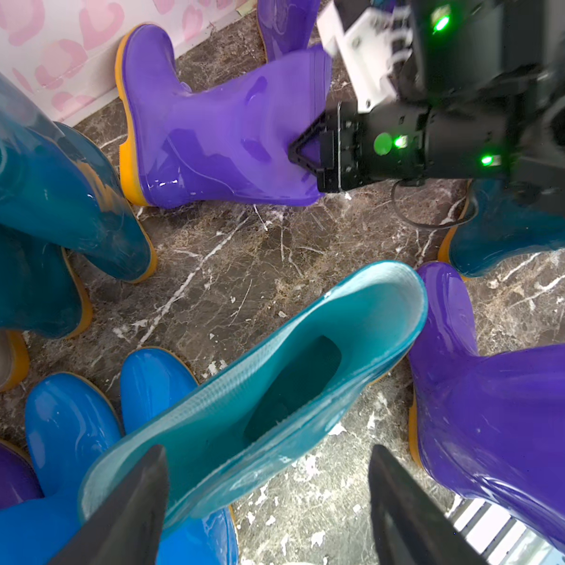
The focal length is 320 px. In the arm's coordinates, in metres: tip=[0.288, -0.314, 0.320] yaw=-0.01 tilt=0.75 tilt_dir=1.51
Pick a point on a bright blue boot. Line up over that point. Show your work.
Bright blue boot: pixel (156, 377)
Going straight down, the gripper lands at: (254, 398)
Error right in the image ≈ -0.110 m
Error up in the image ≈ 0.024 m
Image right, in the arm's axes = (cos(yaw), sin(yaw)) = (cos(-0.01), sin(-0.01)) = (1.000, -0.010)
Image up, in the arm's axes = (-sin(yaw), cos(yaw)) = (0.010, 1.000)
Move = error right × image right + error up × image up = -0.110 × (1.000, -0.010) + 0.024 × (0.010, 1.000) = (-0.110, 0.025) m
Target = tip + move = (0.288, -0.314) + (-0.110, 0.025) = (0.178, -0.289) m
Distance to move = √((-0.110)² + 0.025²) = 0.113 m
Lined up to begin with (within 0.02 m)? 0.113 ≥ 0.02, so no
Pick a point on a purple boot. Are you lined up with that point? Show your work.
Purple boot: pixel (206, 146)
Going straight down, the gripper lands at: (254, 398)
Error right in the image ≈ -0.059 m
Error up in the image ≈ 0.266 m
Image right, in the arm's axes = (cos(yaw), sin(yaw)) = (cos(-0.01), sin(-0.01)) = (1.000, -0.010)
Image up, in the arm's axes = (-sin(yaw), cos(yaw)) = (0.010, 1.000)
Move = error right × image right + error up × image up = -0.059 × (1.000, -0.010) + 0.266 × (0.010, 1.000) = (-0.056, 0.267) m
Target = tip + move = (0.288, -0.314) + (-0.056, 0.267) = (0.232, -0.047) m
Distance to move = √((-0.056)² + 0.267²) = 0.273 m
Lined up (within 0.02 m)? 0.273 ≥ 0.02, so no
